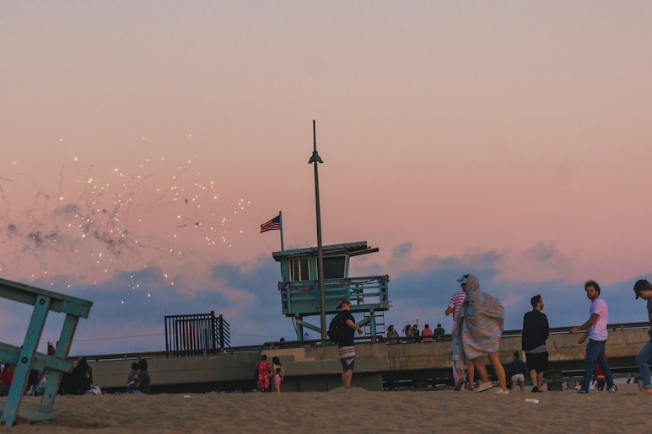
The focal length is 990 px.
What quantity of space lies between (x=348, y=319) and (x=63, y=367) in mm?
8311

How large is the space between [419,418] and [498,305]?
5.64 metres

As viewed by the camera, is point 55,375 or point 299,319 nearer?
point 55,375

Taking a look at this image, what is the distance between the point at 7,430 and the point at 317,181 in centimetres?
3107

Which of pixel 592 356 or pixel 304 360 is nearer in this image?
pixel 592 356

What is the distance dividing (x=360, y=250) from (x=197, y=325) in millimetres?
10823

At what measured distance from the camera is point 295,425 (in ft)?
38.0

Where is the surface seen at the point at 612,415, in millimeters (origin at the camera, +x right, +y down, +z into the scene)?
(3806, 2634, 13370)

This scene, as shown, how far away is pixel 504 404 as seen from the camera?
47.7ft

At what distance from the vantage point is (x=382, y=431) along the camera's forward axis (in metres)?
11.1

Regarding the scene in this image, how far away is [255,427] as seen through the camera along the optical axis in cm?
1141

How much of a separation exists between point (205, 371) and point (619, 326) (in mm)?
16301

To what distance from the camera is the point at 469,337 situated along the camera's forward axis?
17.8 m

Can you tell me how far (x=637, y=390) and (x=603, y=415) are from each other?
7865 mm

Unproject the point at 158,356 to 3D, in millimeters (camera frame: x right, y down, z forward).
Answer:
(-6588, 5492, 38770)

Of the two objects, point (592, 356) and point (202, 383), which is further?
point (202, 383)

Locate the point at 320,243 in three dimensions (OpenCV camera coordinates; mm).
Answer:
(-252, 1129, 41286)

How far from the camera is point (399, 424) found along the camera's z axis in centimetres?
1181

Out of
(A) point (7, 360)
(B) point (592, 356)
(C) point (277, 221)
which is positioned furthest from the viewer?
(C) point (277, 221)

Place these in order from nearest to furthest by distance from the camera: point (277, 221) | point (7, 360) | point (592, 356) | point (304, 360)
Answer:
point (7, 360)
point (592, 356)
point (304, 360)
point (277, 221)

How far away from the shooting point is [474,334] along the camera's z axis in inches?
695

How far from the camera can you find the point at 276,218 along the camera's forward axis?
44487 millimetres

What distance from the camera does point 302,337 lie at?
47.6 m
